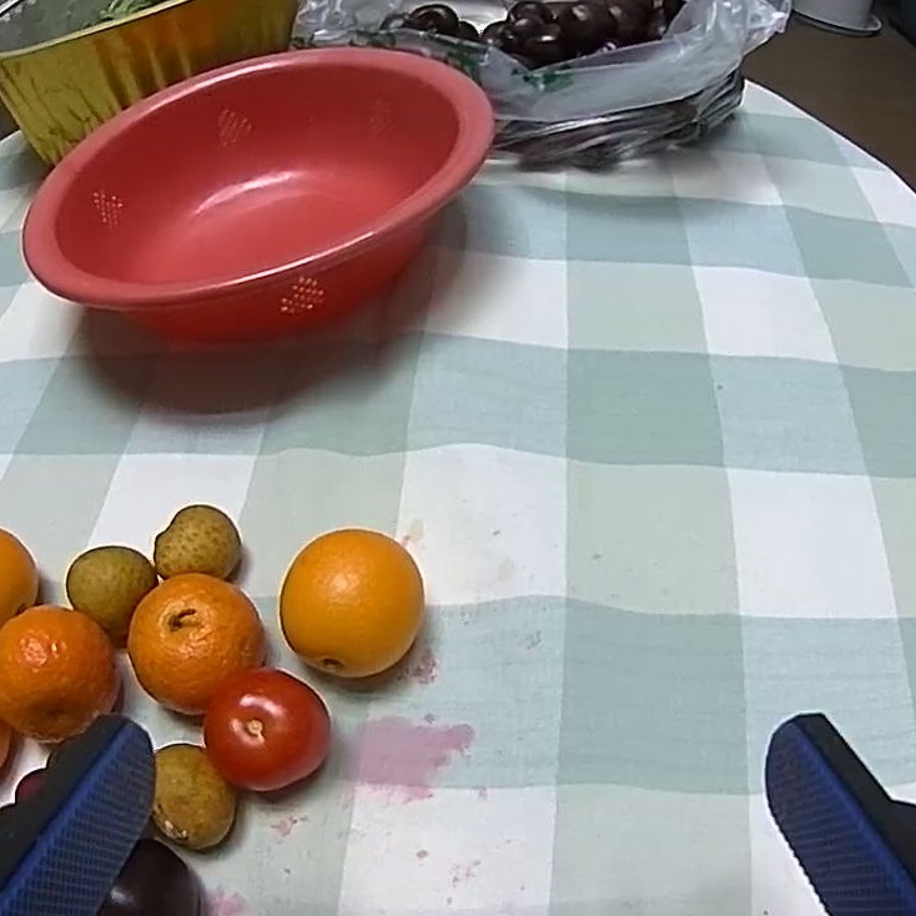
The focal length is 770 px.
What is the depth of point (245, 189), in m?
0.344
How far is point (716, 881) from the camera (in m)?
0.166
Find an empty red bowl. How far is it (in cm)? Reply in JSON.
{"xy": [255, 202], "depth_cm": 34.1}
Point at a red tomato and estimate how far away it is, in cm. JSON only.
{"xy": [267, 729], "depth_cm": 17.0}
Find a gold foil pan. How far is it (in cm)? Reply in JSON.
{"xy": [142, 21], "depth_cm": 29.7}
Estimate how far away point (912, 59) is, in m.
1.503
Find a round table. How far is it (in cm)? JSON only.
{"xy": [769, 389], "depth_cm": 25.6}
